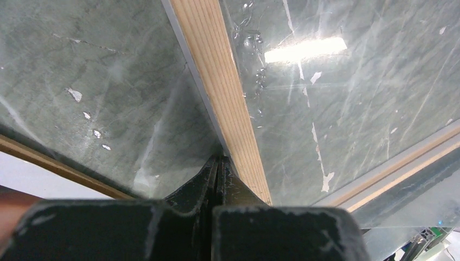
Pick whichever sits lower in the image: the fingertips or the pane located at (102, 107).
The fingertips are lower in the image.
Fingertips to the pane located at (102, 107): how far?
Around 74 millimeters, I'd say.
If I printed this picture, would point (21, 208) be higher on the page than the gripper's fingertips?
No.
